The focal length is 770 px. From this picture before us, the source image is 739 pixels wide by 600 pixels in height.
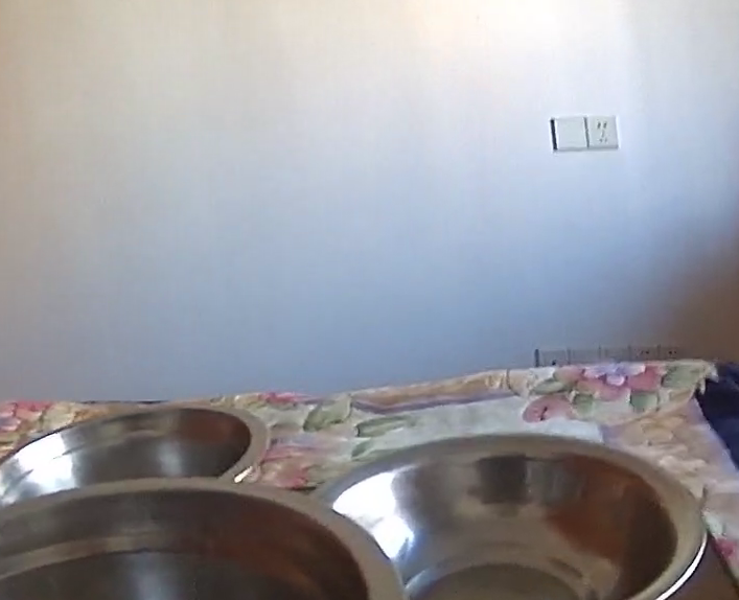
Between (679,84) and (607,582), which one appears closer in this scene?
(607,582)

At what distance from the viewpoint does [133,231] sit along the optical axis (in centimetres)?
204.0

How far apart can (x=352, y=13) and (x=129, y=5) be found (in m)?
0.60

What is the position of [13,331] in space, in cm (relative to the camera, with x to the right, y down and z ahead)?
(-105.9, 7.0, 213.5)

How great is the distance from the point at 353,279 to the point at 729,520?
1.35 m

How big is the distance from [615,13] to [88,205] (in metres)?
1.50

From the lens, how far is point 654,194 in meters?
1.90

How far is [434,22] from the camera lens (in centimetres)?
187.3

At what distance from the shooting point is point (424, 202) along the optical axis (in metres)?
1.96

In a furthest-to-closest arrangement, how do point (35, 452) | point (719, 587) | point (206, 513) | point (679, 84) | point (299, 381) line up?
point (299, 381) → point (679, 84) → point (35, 452) → point (719, 587) → point (206, 513)

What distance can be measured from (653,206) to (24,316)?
178.3 cm

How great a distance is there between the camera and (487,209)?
1.95 metres

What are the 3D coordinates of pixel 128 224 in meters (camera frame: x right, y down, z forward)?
(-0.652, -0.220, 2.039)

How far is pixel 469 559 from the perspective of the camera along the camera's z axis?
0.847 ft

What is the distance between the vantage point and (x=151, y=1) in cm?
191.8

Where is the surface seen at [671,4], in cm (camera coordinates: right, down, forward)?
(78.9, -78.8, 179.8)

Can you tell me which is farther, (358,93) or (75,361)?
(75,361)

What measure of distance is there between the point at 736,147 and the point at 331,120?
1.06 metres

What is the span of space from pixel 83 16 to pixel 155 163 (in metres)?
0.48

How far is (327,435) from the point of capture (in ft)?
3.75

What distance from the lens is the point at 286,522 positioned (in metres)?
0.17

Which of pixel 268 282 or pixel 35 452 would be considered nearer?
pixel 35 452

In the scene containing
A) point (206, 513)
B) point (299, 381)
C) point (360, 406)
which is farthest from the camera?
point (299, 381)
